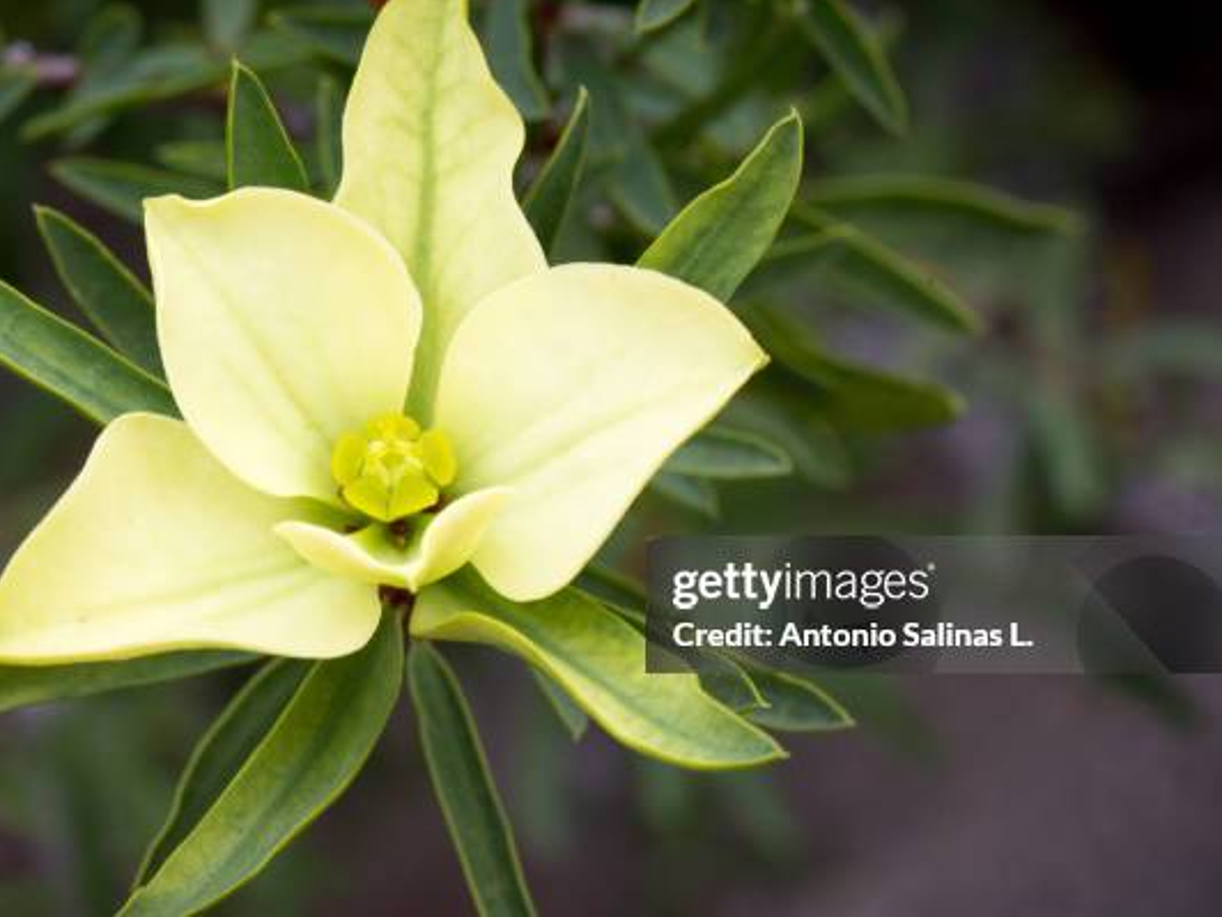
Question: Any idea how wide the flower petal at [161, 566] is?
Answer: 0.013 m

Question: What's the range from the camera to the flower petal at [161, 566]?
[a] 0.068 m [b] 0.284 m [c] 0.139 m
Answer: [c]

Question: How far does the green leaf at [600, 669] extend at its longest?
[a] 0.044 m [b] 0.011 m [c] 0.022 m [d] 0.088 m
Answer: [c]

